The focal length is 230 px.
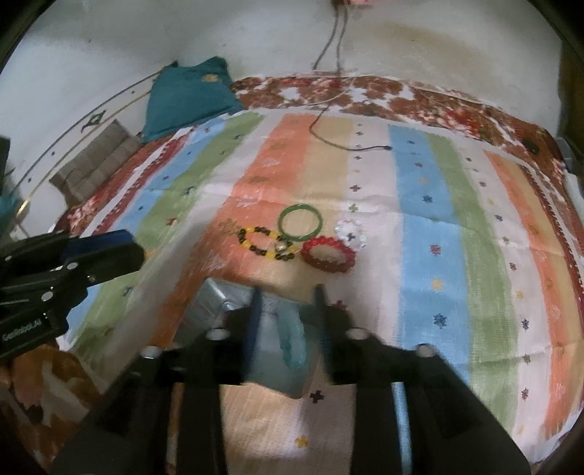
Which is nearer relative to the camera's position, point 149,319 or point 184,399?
point 184,399

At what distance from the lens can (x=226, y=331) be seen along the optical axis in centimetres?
8.0

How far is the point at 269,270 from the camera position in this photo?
309 mm

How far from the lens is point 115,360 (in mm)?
217

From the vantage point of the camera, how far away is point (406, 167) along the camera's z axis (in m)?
0.425

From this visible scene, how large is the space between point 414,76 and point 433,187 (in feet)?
2.236

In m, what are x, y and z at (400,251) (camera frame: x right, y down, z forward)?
(0.160, 0.017, 0.303)

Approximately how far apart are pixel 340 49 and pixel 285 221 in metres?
0.856

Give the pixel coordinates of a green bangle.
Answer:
(300, 222)

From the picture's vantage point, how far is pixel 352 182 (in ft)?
1.337

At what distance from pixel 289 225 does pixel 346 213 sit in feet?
0.311

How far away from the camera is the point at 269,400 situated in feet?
0.653

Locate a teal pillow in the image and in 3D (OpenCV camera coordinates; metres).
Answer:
[186,95], at (-0.419, -0.575, 0.694)

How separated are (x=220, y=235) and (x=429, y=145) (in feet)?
1.838

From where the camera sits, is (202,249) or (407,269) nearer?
(407,269)

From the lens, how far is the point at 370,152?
468 millimetres

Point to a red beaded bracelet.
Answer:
(327,253)

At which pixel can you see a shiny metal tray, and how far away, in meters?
[239, 296], 0.243 meters

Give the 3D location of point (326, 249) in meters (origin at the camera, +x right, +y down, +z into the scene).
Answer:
(0.051, 0.015, 0.324)

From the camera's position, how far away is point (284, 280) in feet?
0.981

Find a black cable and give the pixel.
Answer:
[350, 149]

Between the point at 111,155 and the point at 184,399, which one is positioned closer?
the point at 184,399
